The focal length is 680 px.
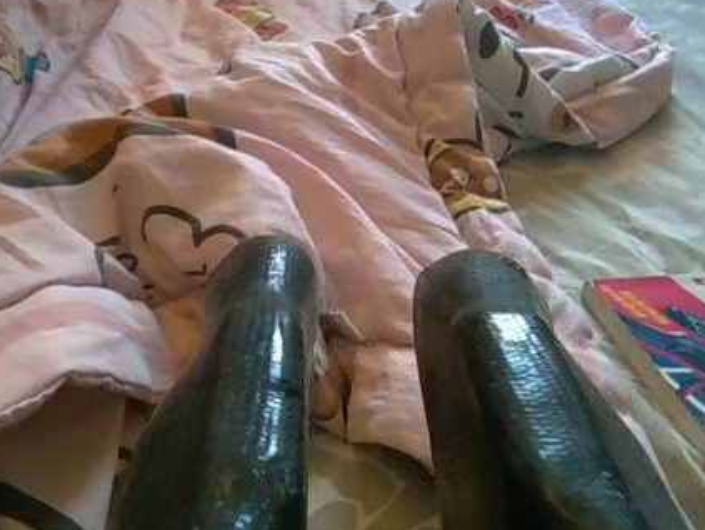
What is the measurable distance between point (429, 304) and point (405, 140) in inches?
13.14

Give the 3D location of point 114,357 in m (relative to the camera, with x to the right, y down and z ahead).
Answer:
(-0.081, 0.031, 0.223)

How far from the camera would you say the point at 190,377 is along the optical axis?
7.4cm

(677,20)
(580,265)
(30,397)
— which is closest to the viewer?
(30,397)

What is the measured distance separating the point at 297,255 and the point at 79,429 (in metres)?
0.159

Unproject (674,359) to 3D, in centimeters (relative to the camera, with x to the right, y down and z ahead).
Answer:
(15.5, 4.5, 33.4)

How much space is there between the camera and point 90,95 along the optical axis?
495mm

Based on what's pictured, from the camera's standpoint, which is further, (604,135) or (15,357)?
(604,135)

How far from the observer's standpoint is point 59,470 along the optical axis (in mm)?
212

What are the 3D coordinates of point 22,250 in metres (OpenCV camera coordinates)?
(-0.124, -0.005, 0.245)

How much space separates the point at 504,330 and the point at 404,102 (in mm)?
372

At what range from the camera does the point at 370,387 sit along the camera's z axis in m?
0.274

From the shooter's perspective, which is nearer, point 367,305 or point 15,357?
point 15,357

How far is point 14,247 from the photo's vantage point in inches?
9.69

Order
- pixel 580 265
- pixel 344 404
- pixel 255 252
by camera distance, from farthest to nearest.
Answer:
pixel 580 265, pixel 344 404, pixel 255 252

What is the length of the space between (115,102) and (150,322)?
28.1 centimetres

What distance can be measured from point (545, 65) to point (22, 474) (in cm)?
45.9

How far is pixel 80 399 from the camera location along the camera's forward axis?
0.226 meters

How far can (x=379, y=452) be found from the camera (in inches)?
10.93

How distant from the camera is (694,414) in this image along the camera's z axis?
0.305 meters

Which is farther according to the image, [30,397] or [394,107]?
[394,107]

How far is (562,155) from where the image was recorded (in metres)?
0.515

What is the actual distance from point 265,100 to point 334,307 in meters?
0.164
